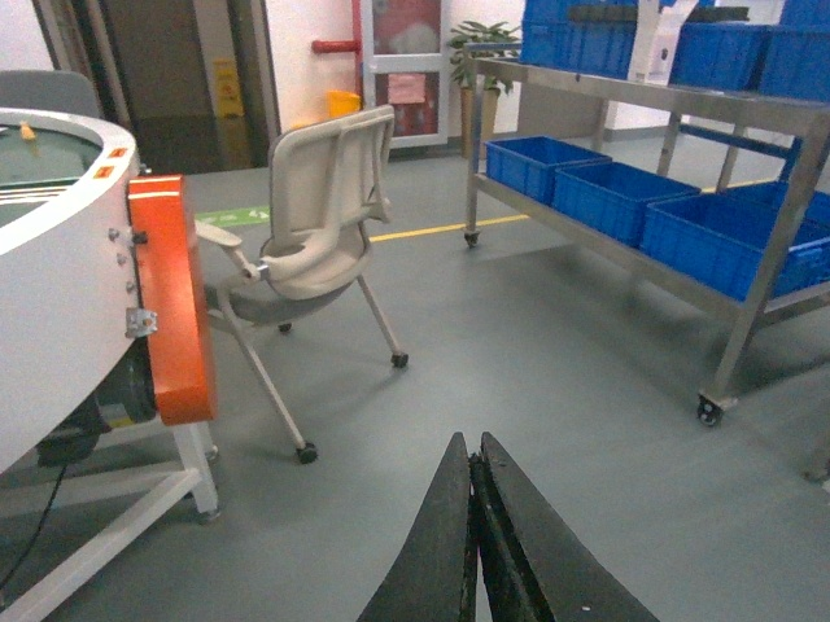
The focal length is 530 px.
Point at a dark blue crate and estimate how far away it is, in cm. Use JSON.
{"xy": [796, 64], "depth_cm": 140.9}
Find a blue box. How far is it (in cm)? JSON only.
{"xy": [719, 57], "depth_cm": 155.6}
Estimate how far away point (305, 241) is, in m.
1.213
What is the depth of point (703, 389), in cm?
156.4
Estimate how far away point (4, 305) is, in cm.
60.0
